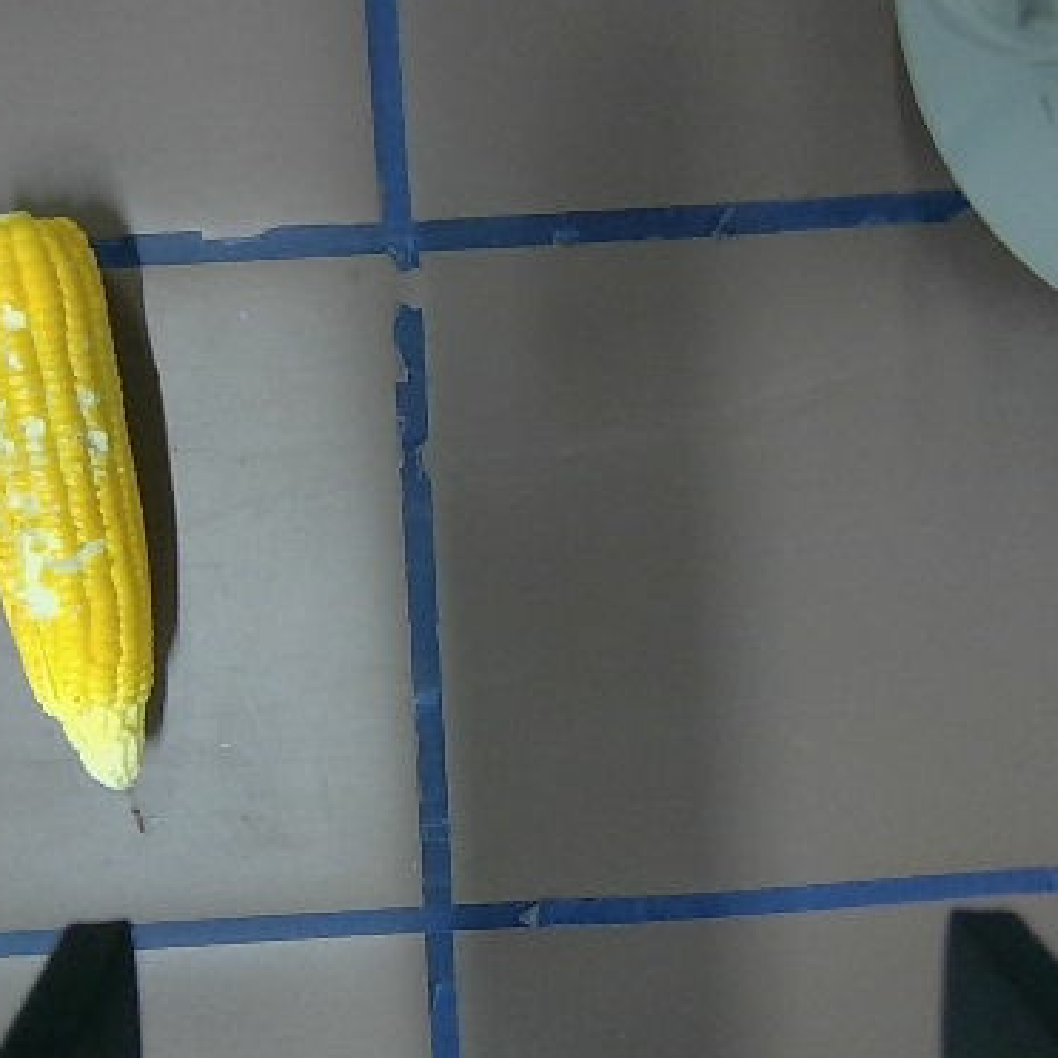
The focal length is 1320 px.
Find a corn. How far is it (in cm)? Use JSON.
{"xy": [15, 289], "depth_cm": 37.5}
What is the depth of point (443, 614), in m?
0.448
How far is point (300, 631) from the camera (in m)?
0.449
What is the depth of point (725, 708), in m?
0.457
